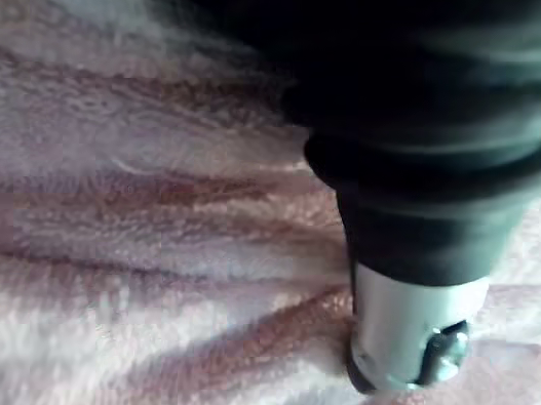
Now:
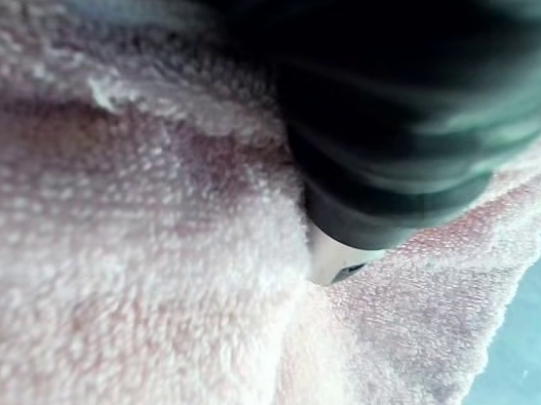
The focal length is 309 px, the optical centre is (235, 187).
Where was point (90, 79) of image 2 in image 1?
moved
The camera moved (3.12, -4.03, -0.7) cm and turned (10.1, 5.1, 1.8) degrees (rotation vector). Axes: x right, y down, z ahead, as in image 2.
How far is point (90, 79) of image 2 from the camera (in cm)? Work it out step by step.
Same point in image 1: it moved, so can't triangulate
Estimated depth ≈ 6.6 cm
